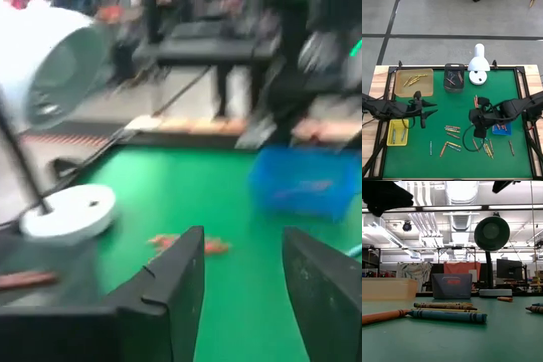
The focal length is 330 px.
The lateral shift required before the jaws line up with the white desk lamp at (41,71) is 16.8cm left.
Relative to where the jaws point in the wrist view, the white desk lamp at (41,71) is 5.2cm up.
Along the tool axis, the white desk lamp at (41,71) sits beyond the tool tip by 21.3cm.
